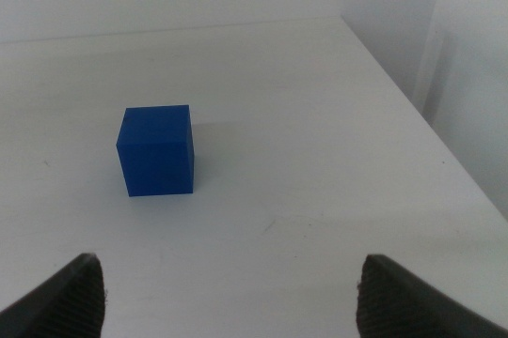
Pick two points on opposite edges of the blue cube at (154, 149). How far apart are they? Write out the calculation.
True size ≈ 6.9 cm
Edges: (153, 107), (157, 194)
Apparent size = √((157 − 153)² + (194 − 107)²) = 87 px
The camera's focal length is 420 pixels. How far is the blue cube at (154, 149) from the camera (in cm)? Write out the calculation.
Depth = focal length × true size ÷ apparent size = 420 × 6.9 ÷ 87 = 33.3 cm
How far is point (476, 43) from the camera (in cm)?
51.5
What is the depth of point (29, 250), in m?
0.296
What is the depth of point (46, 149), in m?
0.392
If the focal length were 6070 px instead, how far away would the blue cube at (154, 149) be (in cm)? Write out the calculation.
Depth = focal length × true size ÷ apparent size = 6070 × 6.9 ÷ 87 = 481.4 cm
